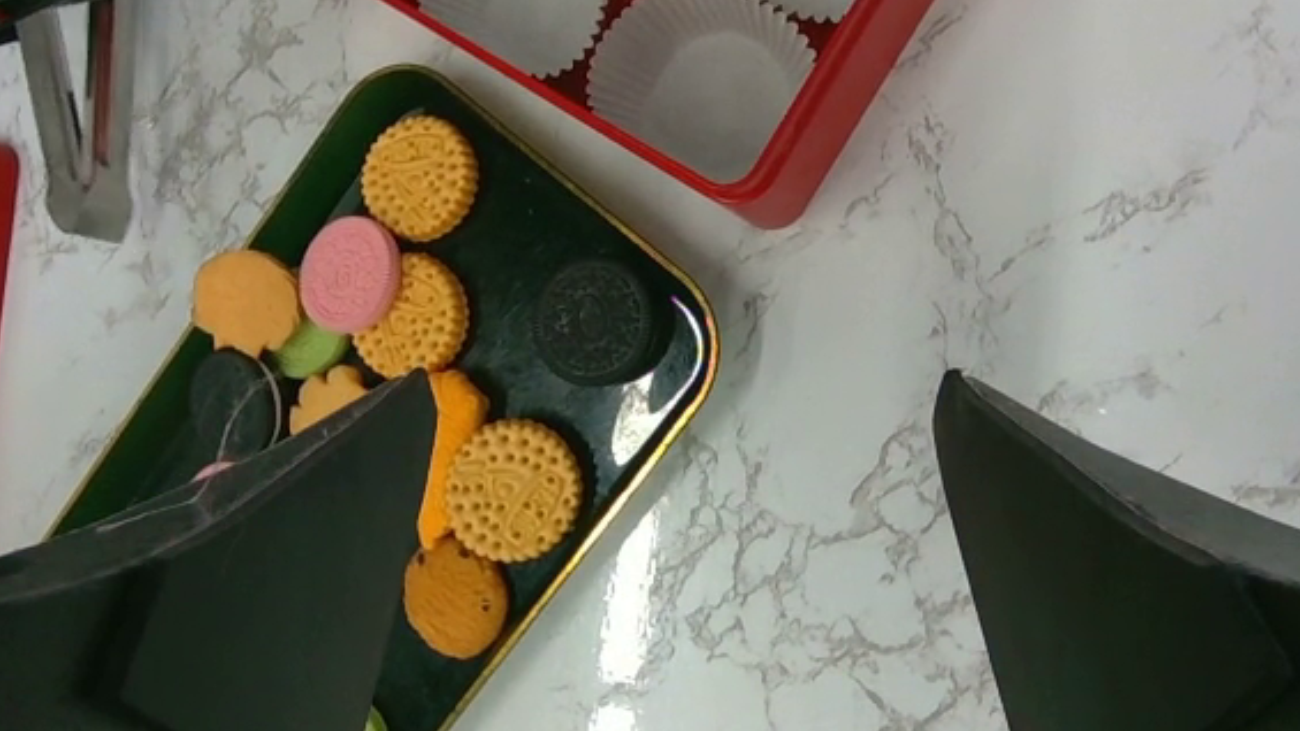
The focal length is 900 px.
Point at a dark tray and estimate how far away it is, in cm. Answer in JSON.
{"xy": [534, 224], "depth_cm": 33.4}
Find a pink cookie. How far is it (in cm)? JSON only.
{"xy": [350, 270], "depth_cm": 33.4}
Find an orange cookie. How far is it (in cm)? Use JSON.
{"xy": [247, 304], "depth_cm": 34.0}
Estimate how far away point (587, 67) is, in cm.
31.1
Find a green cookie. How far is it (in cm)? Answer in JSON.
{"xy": [314, 350], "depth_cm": 34.8}
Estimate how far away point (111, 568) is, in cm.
7.3
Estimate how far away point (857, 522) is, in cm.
29.5
